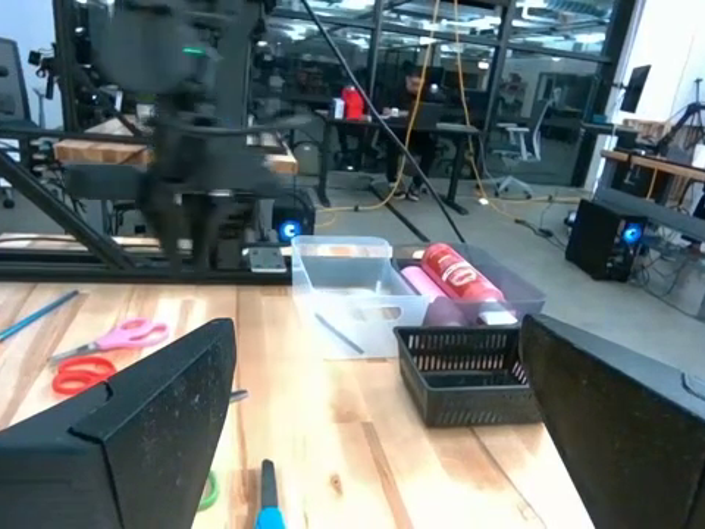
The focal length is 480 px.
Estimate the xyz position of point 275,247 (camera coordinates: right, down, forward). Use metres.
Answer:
(-0.122, -0.027, 0.762)

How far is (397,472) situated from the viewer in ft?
1.288

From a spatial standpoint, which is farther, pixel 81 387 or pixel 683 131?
pixel 683 131

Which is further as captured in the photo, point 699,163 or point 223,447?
point 699,163

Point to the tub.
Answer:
[347, 287]

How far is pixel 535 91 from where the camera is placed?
4.834 metres

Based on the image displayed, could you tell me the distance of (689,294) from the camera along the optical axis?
126.99 inches

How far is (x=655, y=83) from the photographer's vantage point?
14.438ft

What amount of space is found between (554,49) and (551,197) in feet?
4.902

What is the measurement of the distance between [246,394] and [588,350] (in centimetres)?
41.4

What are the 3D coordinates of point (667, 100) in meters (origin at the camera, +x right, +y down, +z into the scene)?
(2.822, -1.467, 4.318)

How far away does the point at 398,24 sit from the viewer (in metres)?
4.234

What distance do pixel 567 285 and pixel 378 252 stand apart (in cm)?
298.1

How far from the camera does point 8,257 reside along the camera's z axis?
647mm

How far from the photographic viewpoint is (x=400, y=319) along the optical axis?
52.4 cm

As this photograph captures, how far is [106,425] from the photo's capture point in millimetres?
62

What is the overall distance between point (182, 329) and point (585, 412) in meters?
0.530

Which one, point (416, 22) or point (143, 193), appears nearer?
point (143, 193)
